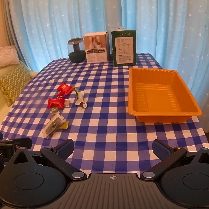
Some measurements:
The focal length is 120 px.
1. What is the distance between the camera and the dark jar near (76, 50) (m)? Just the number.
0.753
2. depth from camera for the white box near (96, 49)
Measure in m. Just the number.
0.670
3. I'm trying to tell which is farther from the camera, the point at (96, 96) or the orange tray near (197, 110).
point at (96, 96)
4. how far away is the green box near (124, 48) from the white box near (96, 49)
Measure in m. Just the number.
0.180
